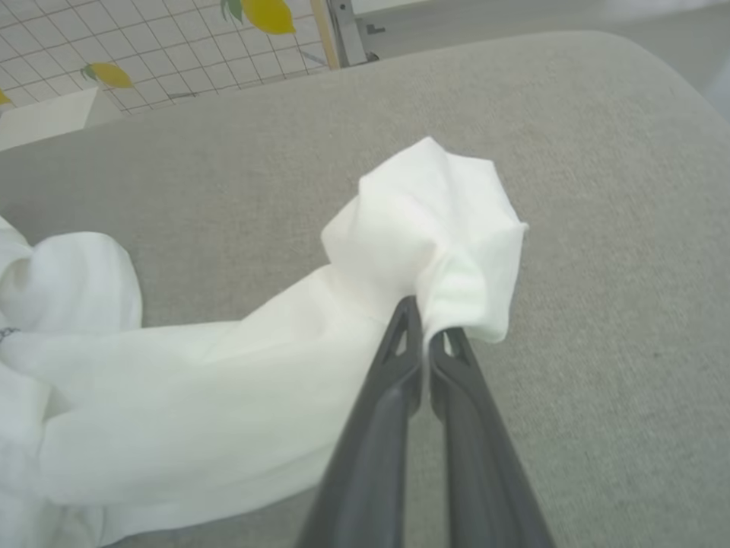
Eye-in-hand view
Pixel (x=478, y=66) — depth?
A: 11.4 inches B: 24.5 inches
A: 11.4 inches
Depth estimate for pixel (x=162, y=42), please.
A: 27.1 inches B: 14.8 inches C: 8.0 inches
A: 27.1 inches
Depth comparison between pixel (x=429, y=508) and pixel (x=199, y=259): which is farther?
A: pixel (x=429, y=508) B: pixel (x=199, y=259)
B: pixel (x=199, y=259)
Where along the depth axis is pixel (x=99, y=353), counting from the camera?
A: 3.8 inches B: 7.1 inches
B: 7.1 inches
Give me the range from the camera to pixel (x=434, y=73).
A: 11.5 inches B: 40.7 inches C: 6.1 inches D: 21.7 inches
A: 11.5 inches
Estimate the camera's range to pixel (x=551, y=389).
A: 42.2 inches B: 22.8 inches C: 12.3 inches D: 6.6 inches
D: 6.6 inches
